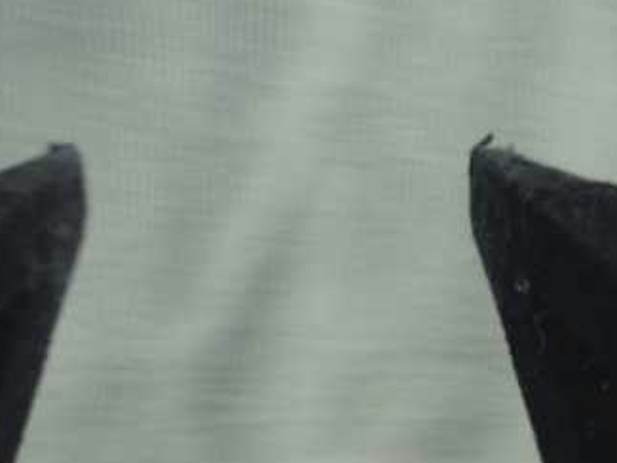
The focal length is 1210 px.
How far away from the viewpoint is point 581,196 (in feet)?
0.45

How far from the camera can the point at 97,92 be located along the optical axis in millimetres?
199

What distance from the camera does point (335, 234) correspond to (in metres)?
0.22

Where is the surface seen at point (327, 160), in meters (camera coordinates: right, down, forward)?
(0.003, -0.013, 0.218)

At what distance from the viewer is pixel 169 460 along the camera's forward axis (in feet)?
0.74

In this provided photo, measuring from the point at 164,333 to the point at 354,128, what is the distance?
50 millimetres

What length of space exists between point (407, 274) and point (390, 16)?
1.98 inches

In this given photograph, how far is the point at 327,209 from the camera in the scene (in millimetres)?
221

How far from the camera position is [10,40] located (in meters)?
0.19

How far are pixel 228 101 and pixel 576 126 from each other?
70mm

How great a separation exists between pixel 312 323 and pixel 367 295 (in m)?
0.01

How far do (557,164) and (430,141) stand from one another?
0.088 feet

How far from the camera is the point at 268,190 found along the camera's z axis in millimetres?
216

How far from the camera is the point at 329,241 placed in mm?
224

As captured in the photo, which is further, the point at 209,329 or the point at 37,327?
the point at 209,329

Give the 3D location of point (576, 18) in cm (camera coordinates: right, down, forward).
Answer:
(5.0, -4.0, 22.4)

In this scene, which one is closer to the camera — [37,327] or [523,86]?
[37,327]

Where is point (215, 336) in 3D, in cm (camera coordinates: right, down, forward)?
(-1.7, 1.9, 22.3)

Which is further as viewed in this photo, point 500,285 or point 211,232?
point 211,232

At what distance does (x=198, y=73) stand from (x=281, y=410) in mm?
69

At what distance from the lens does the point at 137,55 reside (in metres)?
0.20
